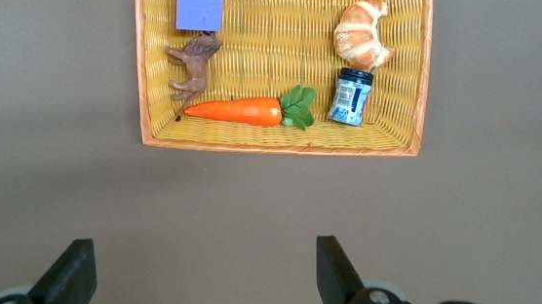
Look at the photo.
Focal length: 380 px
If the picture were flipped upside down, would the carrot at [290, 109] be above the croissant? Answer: yes
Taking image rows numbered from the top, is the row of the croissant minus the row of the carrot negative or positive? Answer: negative
